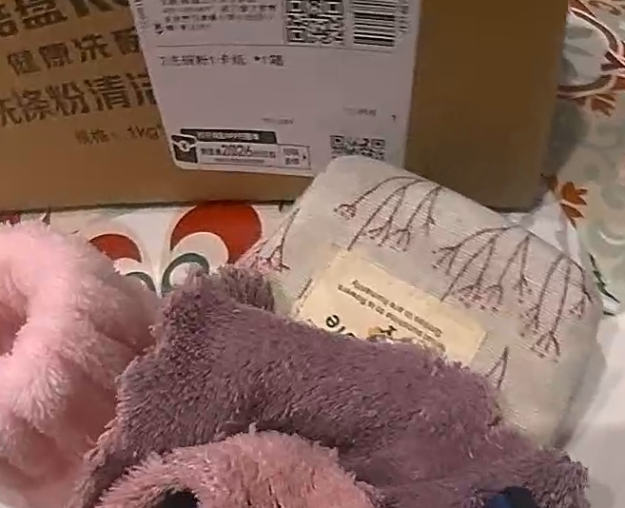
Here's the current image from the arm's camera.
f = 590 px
Question: Tell me how far into the scene the spot at pixel (100, 220) sits, measured from the camera. Use cm. Number only.
Answer: 21.4

Question: Out of the spot at pixel (609, 420) and the spot at pixel (118, 109), which one is the farther away?
Answer: spot at pixel (118, 109)

Question: Between the spot at pixel (107, 250) and the spot at pixel (409, 243), what's closest to the camera?
Answer: spot at pixel (409, 243)

Question: What's the camera depth reading for the spot at pixel (317, 149)? Use cm. Number only.
Answer: 17.4

Question: depth of the spot at pixel (162, 175)
Use cm. Number only.
Answer: 19.4

Question: Distance between the spot at pixel (409, 243) and the spot at pixel (118, 109) please
Use cm. Number only.
Answer: 9.6

